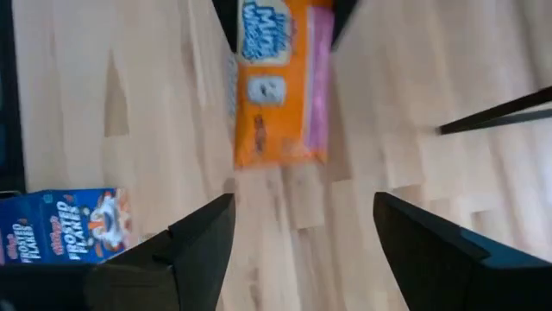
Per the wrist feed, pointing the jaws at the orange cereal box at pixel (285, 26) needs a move up.
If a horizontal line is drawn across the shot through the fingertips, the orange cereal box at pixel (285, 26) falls above it.
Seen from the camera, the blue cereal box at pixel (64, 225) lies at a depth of 24.3 centimetres.
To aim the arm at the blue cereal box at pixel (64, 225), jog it 20.2 centimetres left and 8.7 centimetres down.
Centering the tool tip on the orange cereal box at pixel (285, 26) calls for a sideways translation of 0.9 centimetres left.
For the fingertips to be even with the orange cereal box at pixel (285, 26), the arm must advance 1.2 centimetres.
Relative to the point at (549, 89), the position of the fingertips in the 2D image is lower.
